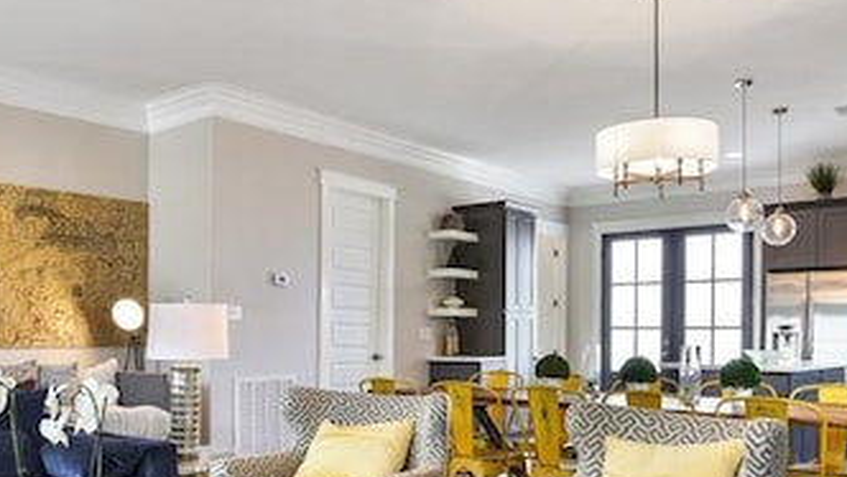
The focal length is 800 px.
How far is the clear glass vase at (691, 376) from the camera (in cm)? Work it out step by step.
Opposite edges: (690, 343), (690, 407)
Real size ≈ 30.9 cm
Apparent size = 407 − 343 = 64 px
Depth = focal length × real size / apparent size = 800 × 30.9 / 64 = 386.2 cm
